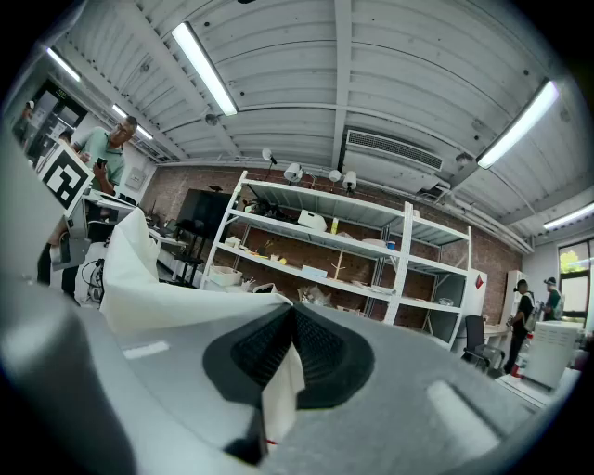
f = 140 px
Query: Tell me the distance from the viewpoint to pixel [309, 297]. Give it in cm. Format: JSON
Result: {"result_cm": 135.2}
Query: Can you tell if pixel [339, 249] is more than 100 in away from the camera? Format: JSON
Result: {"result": false}
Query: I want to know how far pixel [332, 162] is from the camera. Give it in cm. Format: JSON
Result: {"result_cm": 196.7}
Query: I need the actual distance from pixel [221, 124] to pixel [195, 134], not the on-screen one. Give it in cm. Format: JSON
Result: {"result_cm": 88.0}
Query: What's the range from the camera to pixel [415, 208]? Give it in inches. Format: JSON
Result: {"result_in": 69.7}
